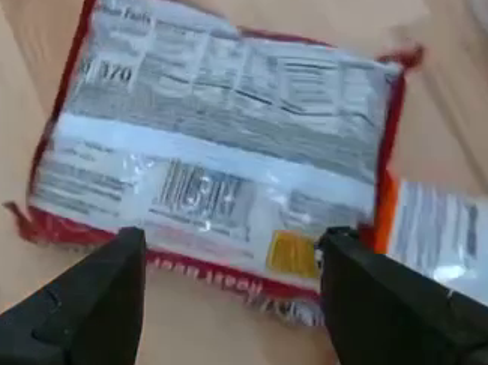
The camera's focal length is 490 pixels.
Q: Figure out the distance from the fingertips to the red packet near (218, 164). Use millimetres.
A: The red packet near (218, 164) is 40mm away.
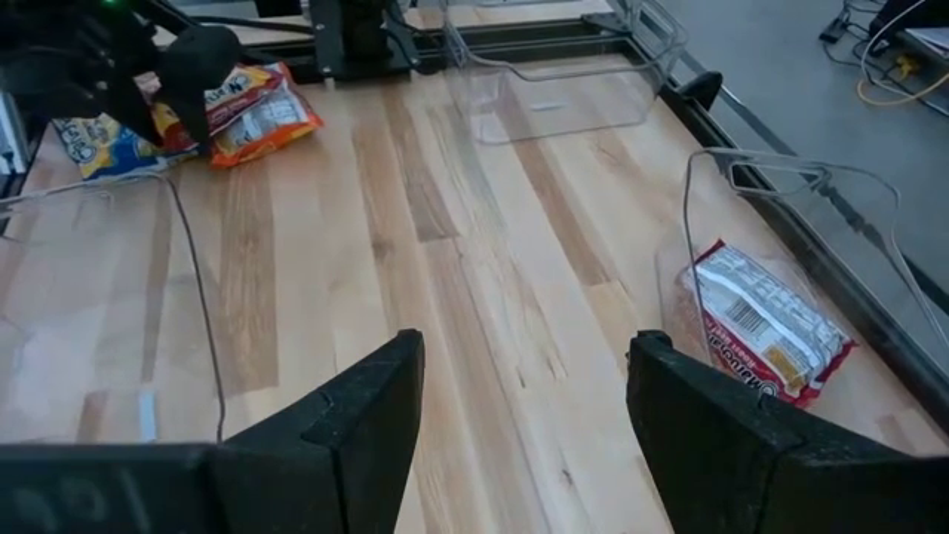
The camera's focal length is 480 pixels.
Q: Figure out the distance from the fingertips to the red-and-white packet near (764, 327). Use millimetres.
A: The red-and-white packet near (764, 327) is 314mm away.
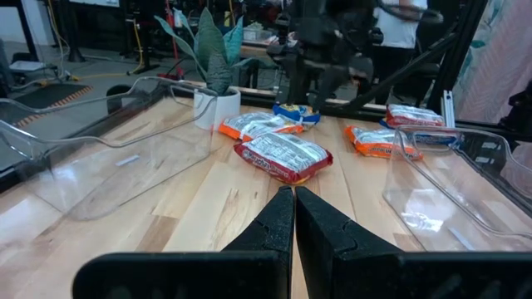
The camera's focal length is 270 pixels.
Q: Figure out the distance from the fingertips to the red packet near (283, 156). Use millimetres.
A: The red packet near (283, 156) is 328mm away.
